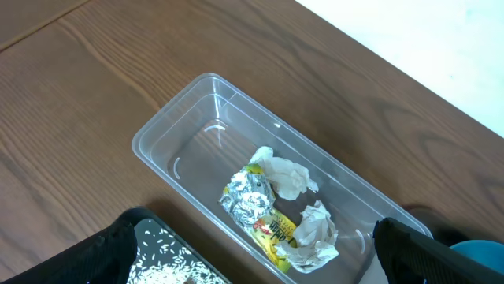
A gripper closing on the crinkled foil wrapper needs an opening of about 7cm.
